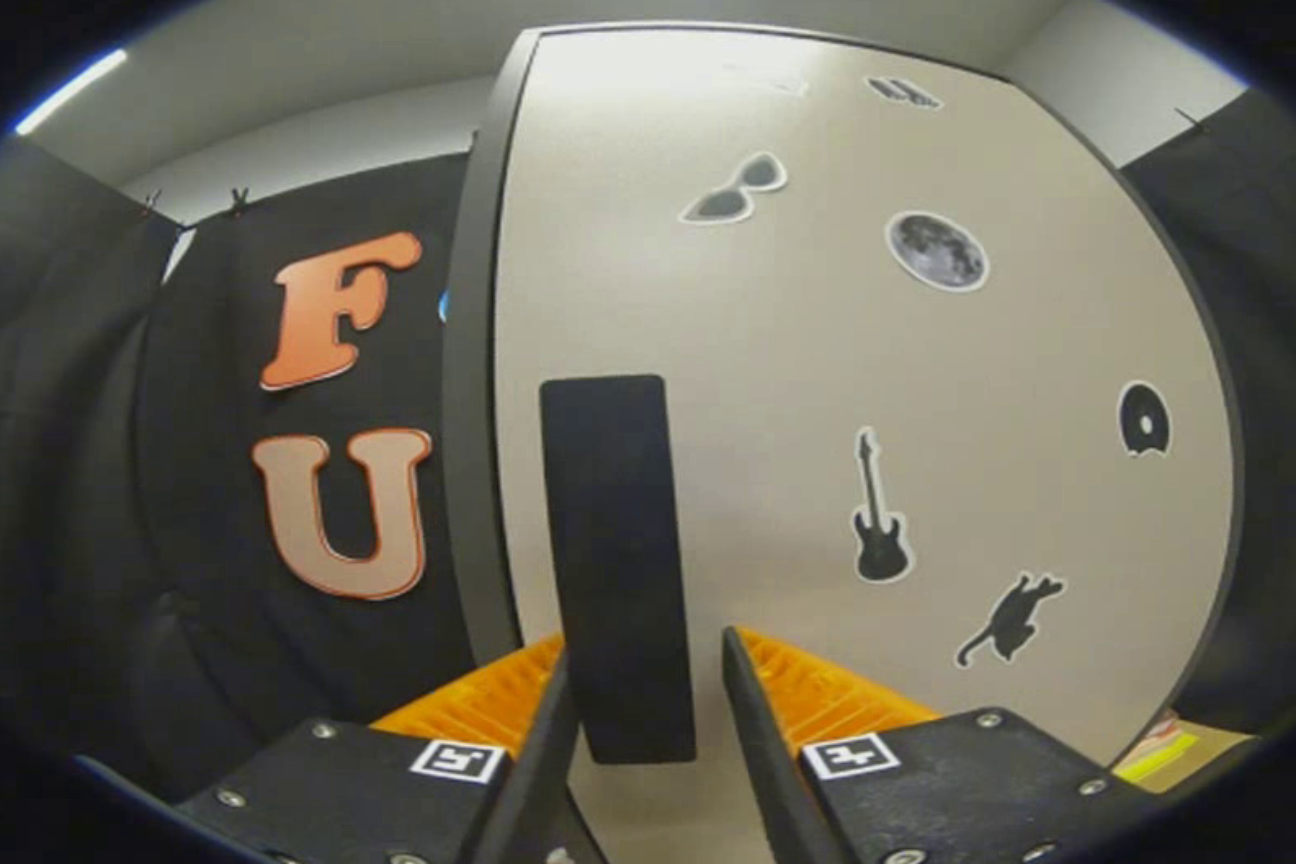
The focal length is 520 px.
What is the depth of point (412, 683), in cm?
64.4
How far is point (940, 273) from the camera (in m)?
0.18
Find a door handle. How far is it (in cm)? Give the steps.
Pixel: (615, 567)
Edge pixels: (556, 577), (680, 566)
Apparent size = √((680 - 556)² + (577 - 566)²) = 124 px
Physical size ≈ 3.2 cm
Depth = focal length · physical size / apparent size = 520 · 3.2 / 124 = 13.4 cm
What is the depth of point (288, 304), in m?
0.66
